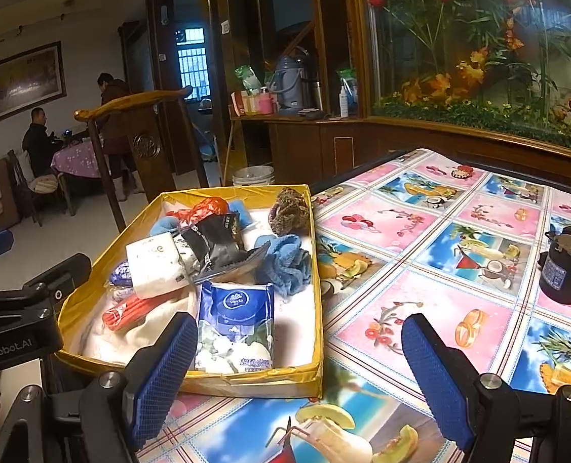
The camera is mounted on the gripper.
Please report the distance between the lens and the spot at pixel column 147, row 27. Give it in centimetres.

Roughly 301.8 cm.

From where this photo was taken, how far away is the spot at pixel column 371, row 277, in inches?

Roughly 12.7 in.

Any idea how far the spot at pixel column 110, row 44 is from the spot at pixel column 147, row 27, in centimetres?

Roughly 141.3 cm.

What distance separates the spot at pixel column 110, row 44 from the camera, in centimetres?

Roughly 377.7 cm.

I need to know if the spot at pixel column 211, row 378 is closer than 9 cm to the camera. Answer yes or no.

No.

